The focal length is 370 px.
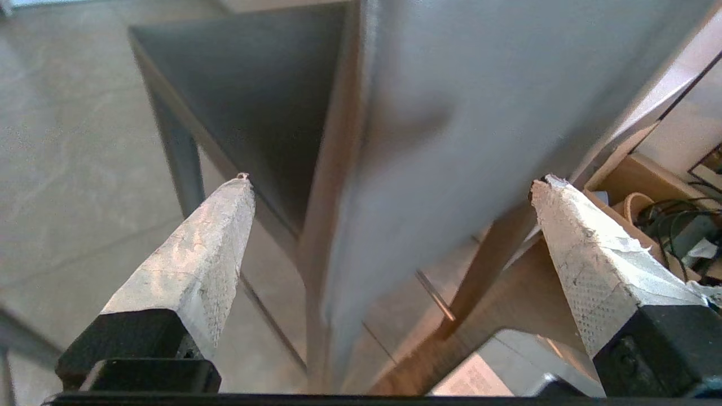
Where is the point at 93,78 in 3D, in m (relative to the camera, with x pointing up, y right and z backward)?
(0.439, -0.911, -1.222)

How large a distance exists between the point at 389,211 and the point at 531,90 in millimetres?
101

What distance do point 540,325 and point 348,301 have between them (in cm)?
84.1

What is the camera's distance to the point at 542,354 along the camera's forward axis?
545mm

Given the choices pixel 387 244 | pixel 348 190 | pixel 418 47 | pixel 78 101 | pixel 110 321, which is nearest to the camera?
pixel 110 321

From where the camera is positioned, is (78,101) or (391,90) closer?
(391,90)

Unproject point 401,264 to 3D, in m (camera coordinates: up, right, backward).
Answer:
(-0.043, 0.029, -0.277)

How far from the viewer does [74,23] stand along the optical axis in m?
1.398

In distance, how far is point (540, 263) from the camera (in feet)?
3.493

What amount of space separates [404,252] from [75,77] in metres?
1.442

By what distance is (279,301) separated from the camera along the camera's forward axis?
2.739 feet

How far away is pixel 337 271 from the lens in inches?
8.57

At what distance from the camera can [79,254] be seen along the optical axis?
0.818 meters

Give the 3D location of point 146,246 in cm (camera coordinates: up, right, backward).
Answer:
(-9.1, -51.4, -86.5)

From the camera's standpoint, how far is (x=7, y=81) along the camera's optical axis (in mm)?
1131

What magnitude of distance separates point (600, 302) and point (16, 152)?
1.331 meters

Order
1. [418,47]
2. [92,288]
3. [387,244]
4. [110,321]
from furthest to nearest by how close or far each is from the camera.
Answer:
[92,288] → [387,244] → [418,47] → [110,321]

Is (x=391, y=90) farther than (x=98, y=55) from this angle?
No

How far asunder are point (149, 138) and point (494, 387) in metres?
1.110

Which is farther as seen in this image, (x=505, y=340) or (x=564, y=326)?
(x=564, y=326)

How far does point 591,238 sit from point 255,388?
753 millimetres

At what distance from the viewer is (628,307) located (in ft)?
0.264

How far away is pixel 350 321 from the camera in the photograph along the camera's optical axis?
0.300m
